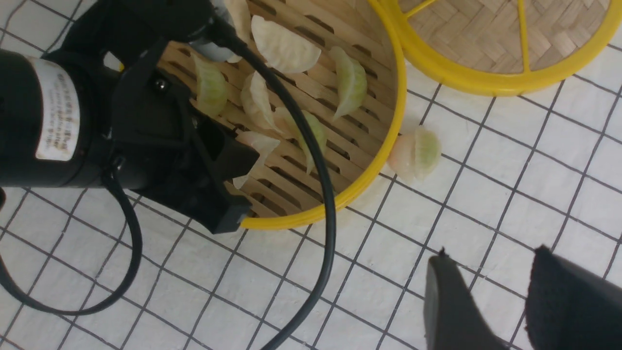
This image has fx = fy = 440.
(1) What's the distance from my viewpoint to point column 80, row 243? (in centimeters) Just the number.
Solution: 39.0
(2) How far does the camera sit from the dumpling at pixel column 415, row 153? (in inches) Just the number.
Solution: 14.7
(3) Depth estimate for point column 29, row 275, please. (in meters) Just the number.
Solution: 0.388
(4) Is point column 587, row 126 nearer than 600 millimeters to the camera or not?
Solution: Yes.
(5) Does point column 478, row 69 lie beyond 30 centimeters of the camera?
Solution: Yes.
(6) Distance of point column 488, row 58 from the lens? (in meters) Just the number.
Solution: 0.376
